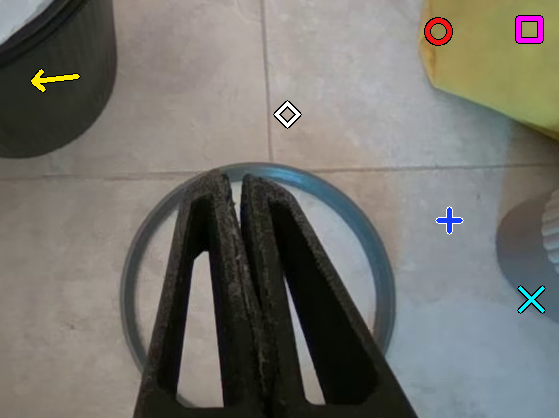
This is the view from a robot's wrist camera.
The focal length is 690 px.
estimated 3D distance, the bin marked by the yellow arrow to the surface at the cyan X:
0.480 metres
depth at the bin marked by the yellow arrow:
0.449 metres
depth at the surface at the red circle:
0.660 metres
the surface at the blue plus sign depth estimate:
0.676 metres
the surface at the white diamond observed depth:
0.673 metres
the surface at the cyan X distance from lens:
0.659 metres
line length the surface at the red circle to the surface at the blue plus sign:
0.178 metres
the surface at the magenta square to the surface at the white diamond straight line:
0.220 metres
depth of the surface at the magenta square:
0.582 metres
